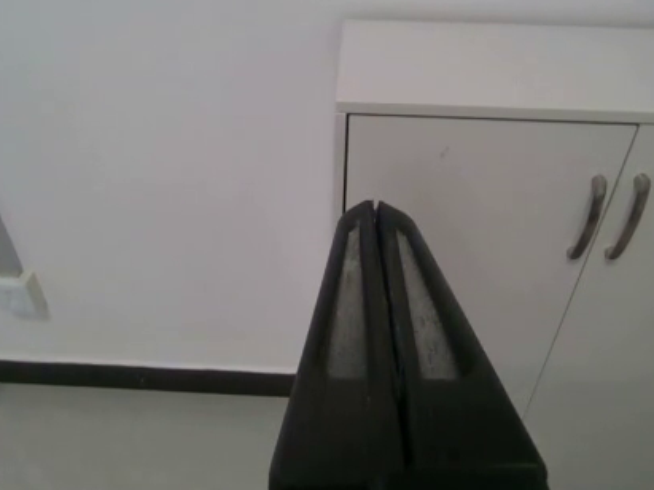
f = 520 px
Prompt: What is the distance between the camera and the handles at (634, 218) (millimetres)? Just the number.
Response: 427

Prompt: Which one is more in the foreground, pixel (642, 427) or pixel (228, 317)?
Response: pixel (642, 427)

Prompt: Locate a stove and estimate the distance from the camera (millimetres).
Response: Can't see any stove

